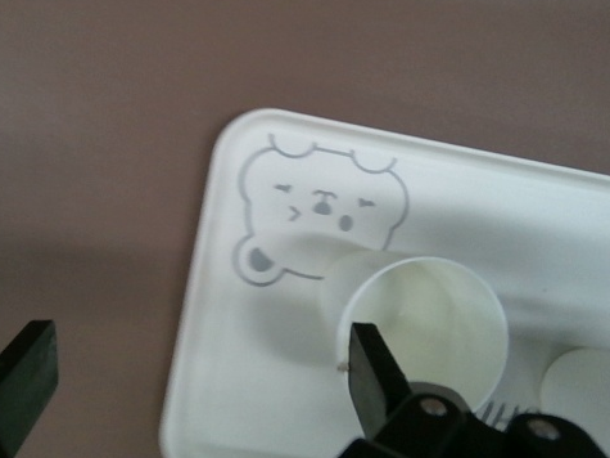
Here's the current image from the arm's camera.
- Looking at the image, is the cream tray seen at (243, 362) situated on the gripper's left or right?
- Right, no doubt.
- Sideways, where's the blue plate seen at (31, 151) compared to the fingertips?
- This photo doesn't show any blue plate.
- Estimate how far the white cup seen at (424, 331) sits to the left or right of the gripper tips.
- I'd say 124 millimetres to the right.
